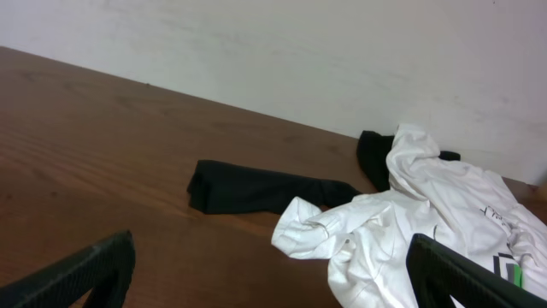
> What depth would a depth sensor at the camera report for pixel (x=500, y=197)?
Close to 49.2 centimetres.
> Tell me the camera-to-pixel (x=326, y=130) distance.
Somewhere near 62.6 centimetres.
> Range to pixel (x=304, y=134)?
I'd say 57.7 centimetres.
